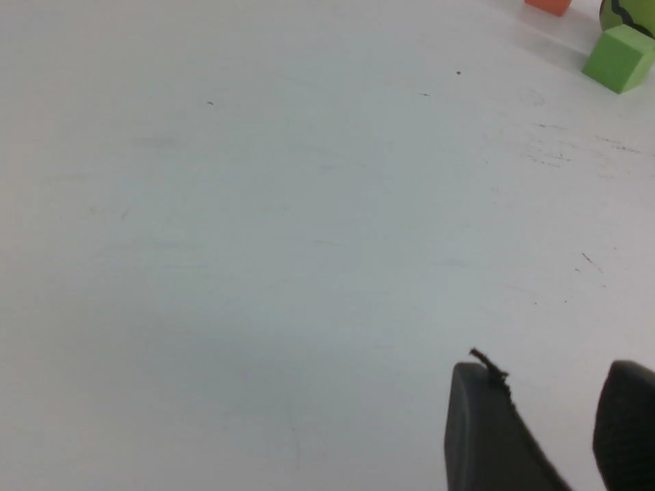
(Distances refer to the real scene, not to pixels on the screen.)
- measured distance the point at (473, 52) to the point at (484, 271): 23.4 cm
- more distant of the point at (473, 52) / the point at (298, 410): the point at (473, 52)
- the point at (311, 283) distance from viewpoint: 26.6 cm
